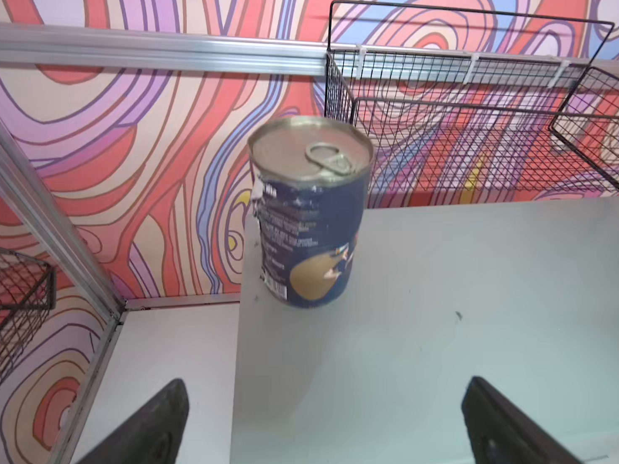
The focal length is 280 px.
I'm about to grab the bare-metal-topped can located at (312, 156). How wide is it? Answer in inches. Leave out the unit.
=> 2.6
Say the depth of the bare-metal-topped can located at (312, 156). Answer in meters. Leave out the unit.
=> 0.156
